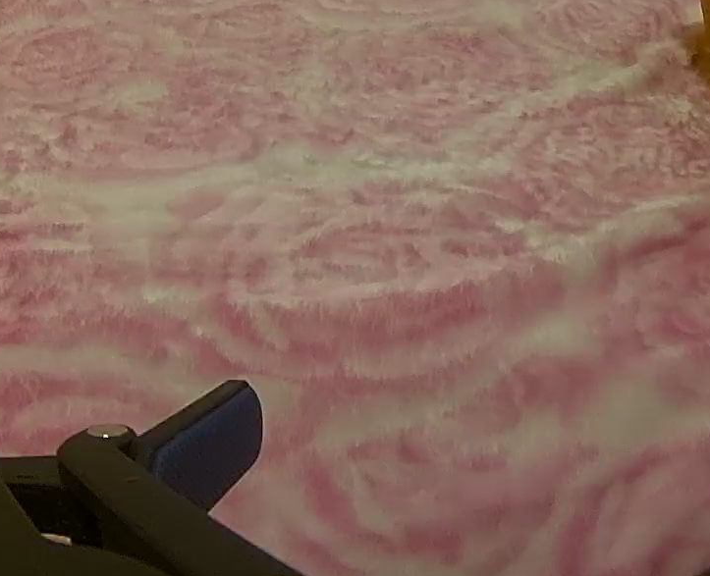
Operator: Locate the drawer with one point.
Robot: I can't spot any drawer.
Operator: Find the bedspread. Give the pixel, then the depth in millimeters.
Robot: [227, 100], 369 millimeters
